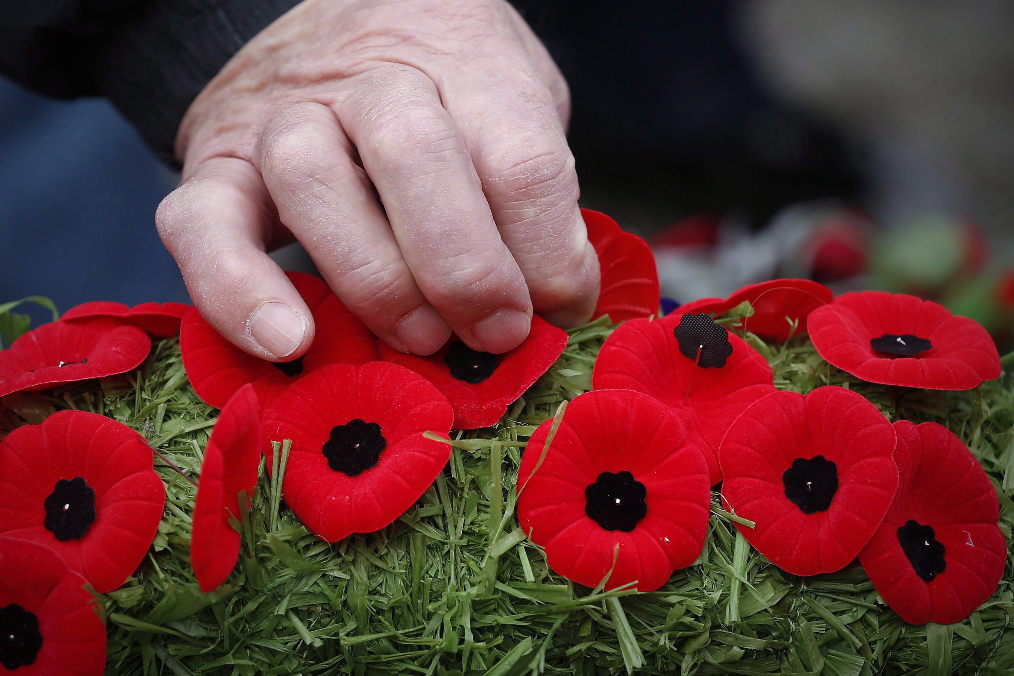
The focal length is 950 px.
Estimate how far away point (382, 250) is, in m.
0.232
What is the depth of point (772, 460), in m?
0.222
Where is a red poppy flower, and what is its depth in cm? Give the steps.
Pixel: (226, 487)
Opposite edges: (205, 590), (247, 385)
Size in the image = sqrt((247 - 205)^2 + (590 - 385)^2) = 209 px
Physical size ≈ 4.4 cm
Distance = focal length * physical size / size in the image = 950 * 4.4 / 209 = 20.0 cm
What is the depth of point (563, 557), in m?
0.209
